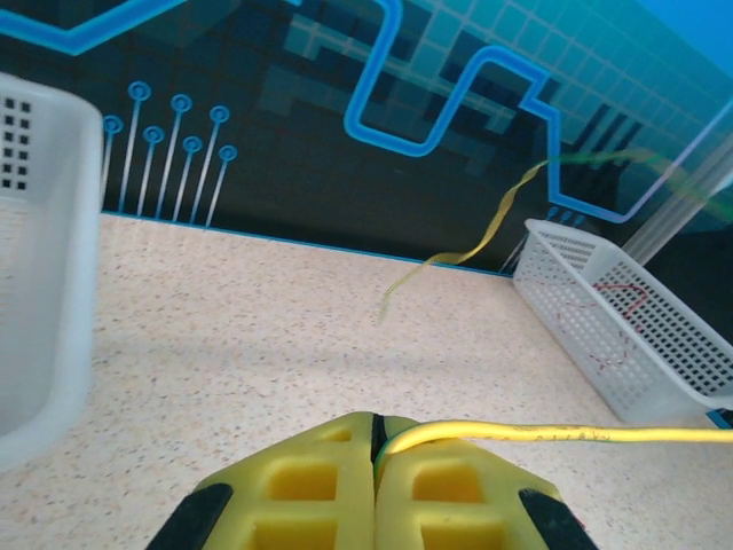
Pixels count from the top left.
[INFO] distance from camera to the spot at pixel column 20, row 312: 12.7 inches
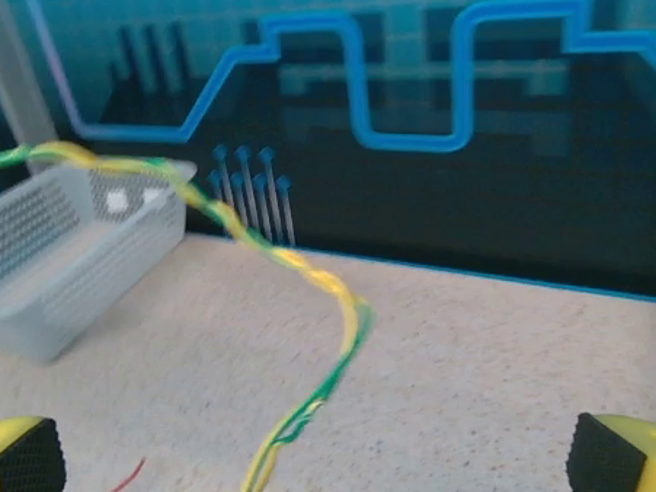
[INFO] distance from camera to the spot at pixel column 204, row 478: 18.6 inches
